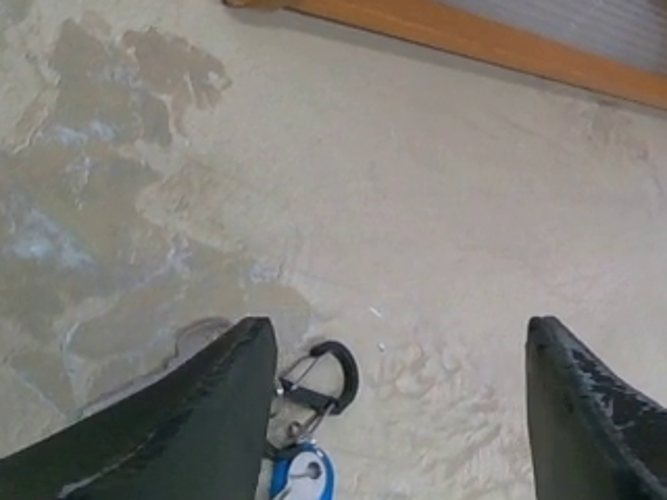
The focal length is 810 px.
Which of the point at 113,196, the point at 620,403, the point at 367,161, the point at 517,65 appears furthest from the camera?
the point at 517,65

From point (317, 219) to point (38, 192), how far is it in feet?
0.321

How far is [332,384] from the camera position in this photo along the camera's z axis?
0.277 metres

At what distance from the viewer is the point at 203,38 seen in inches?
10.84

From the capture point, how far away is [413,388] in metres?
0.302

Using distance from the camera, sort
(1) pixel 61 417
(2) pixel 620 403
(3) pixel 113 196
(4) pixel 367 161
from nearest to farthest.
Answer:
(2) pixel 620 403, (1) pixel 61 417, (3) pixel 113 196, (4) pixel 367 161

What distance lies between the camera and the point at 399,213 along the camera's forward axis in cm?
32.1

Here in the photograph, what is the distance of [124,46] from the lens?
25.3cm

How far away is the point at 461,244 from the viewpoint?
0.345 m

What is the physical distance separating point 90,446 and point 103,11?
0.191 metres

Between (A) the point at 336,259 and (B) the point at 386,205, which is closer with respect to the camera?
(A) the point at 336,259

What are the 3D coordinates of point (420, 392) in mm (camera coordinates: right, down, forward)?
(33, 53, 305)

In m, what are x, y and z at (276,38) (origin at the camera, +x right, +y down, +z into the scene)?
(-0.021, -0.078, 0.299)

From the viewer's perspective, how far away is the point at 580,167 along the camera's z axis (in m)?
0.437

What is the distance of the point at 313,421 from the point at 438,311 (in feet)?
0.264

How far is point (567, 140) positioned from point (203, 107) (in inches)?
9.44

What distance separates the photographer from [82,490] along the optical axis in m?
0.075

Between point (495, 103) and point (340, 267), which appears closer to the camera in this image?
point (340, 267)

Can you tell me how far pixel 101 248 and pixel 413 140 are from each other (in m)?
0.151

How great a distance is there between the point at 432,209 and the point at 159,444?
25.7 cm

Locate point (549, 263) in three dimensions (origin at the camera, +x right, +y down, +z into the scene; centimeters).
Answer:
(10.6, 0.7, 38.9)

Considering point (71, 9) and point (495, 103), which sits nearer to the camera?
point (71, 9)

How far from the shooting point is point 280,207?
0.280 meters
